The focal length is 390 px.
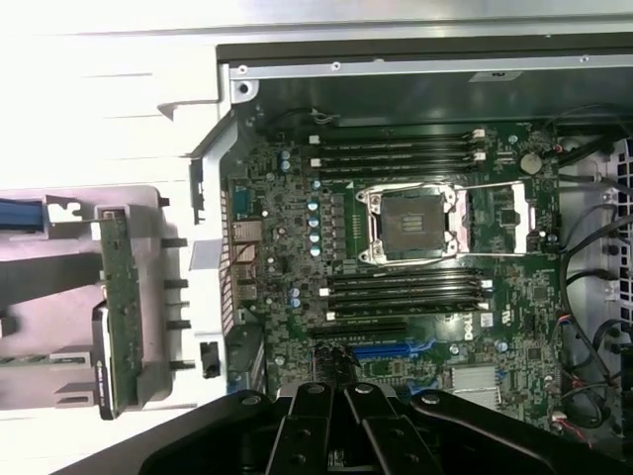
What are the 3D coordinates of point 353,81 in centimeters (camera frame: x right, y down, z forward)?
(2.2, -9.2, 22.2)

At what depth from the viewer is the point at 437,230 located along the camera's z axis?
1.177 ft

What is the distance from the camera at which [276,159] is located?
354 millimetres

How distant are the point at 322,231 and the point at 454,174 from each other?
132 mm

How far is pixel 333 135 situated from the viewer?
1.145 ft

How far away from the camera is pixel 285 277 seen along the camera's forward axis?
358mm

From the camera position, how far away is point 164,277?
37.4 cm

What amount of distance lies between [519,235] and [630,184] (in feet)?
0.477

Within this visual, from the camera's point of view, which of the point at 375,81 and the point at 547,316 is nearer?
the point at 375,81

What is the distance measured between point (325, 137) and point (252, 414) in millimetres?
287

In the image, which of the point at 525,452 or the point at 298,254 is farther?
the point at 298,254

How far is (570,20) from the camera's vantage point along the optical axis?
36.7 cm

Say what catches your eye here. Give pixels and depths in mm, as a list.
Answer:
- motherboard [286,247]: 357 mm
- gpu [122,307]: 311 mm

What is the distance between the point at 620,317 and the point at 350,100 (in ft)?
1.117

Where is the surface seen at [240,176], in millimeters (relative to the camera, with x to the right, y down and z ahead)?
(-62, -55, 326)

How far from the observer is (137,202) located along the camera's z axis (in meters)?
0.367

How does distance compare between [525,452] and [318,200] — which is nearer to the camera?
[525,452]

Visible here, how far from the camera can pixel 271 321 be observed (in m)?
0.360
